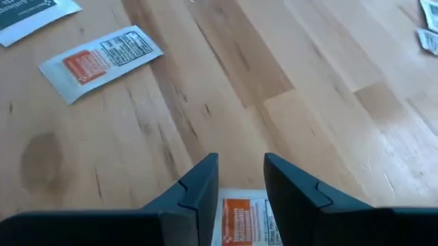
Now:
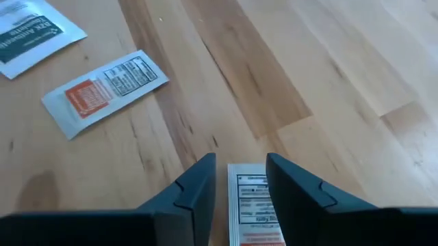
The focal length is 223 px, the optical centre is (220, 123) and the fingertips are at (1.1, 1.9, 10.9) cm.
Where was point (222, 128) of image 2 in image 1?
[214, 99]
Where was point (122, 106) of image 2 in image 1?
[119, 75]
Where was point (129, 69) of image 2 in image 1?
[124, 42]
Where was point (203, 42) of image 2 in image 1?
[195, 20]
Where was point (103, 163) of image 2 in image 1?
[103, 126]
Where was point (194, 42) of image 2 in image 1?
[186, 20]
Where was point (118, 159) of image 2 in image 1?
[118, 123]
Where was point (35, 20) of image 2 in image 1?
out of view
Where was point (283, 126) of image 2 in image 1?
[269, 98]
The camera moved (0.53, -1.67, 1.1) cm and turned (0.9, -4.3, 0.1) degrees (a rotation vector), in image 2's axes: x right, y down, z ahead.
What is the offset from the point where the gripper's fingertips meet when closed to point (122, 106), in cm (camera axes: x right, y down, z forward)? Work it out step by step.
In image 1: (119, 75)
Lens distortion: small
Corrected for the turn = (119, 75) rotated by (-0.9, 4.3, -0.1) degrees = (139, 80)
Parallax in y = 80 - 106 = -26 px
Pixels from centre = 80 - 123 = -43 px
Depth = (focal length × move down - pixels from centre × move ahead) / parallax = (223 × (-1.67) - (-43) × 1.1) / (-26) = (-372.41 - (-47.3)) / (-26) = -325.11 / (-26) = 12.5 cm
Right of the camera = (x - centre x) × depth / focal length = (122 - 220) × 12.5 / 223 = -5.5 cm
Down from the camera = (y - centre y) × depth / focal length = (106 - 123) × 12.5 / 223 = -1.0 cm
Offset = (right, down, depth) - fingertips = (-5.5, -1.0, 12.5) - (1.1, 1.9, 10.9) = (-6.6, -2.9, 1.6) cm
Would the fingertips close on that exact spot? no
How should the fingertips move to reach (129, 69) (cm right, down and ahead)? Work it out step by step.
In image 1: (124, 42)
Lens distortion: small
Corrected for the turn = (124, 42) rotated by (-0.9, 4.3, -0.1) degrees = (144, 48)
Parallax in y = 48 - 69 = -21 px
Pixels from centre = 48 - 123 = -75 px
Depth = (focal length × move down - pixels from centre × move ahead) / parallax = (223 × (-1.67) - (-75) × 1.1) / (-21) = (-372.41 - (-82.5)) / (-21) = -289.91 / (-21) = 13.8 cm
Right of the camera = (x - centre x) × depth / focal length = (129 - 220) × 13.8 / 223 = -5.6 cm
Down from the camera = (y - centre y) × depth / focal length = (69 - 123) × 13.8 / 223 = -3.3 cm
Offset = (right, down, depth) - fingertips = (-5.6, -3.3, 13.8) - (1.1, 1.9, 10.9) = (-6.7, -5.2, 2.9) cm
Would the fingertips close on that exact spot? no
